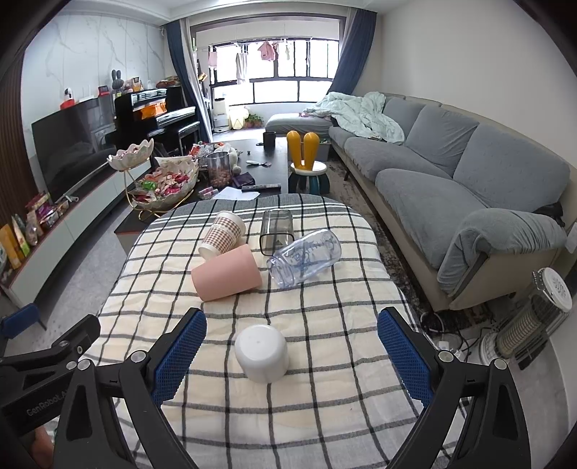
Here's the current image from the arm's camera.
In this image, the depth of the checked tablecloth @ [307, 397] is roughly 9.6 inches.
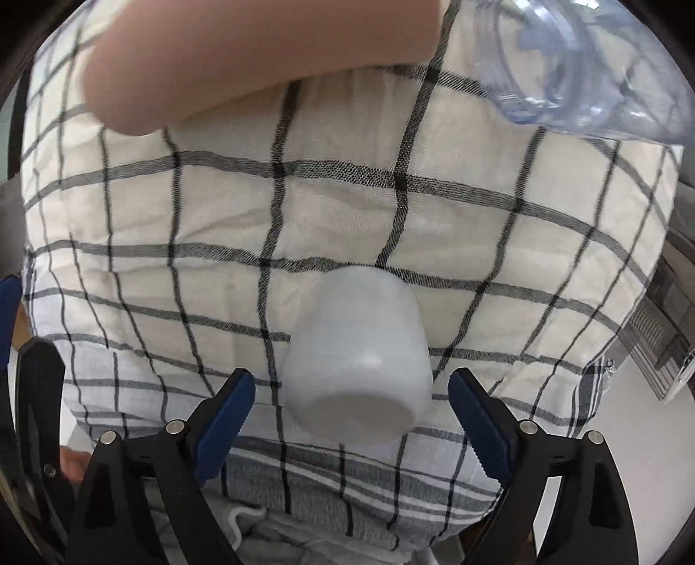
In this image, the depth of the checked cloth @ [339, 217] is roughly 4.4 inches.
